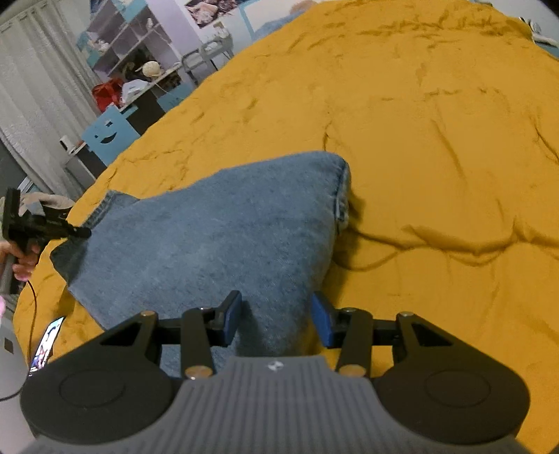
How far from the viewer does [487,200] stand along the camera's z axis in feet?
0.629

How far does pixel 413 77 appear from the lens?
1.374ft

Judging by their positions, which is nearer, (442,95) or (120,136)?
(442,95)

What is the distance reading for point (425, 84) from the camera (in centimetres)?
38.5

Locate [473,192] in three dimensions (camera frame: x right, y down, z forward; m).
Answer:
(0.196, -0.041, 0.205)

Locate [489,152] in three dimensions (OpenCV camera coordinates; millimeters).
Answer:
(253, -98, 223)

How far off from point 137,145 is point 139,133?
151.3cm

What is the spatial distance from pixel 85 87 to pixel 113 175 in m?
2.431

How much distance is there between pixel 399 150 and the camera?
29.4cm

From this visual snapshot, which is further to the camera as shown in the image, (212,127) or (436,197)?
(212,127)

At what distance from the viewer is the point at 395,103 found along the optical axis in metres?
0.375

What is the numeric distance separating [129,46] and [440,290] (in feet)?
9.334

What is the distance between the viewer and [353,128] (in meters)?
0.370

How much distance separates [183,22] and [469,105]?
87.26 inches

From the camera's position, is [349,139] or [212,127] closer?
[349,139]

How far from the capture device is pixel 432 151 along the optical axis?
0.267m

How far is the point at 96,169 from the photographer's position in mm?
1805

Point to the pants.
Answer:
(216,236)
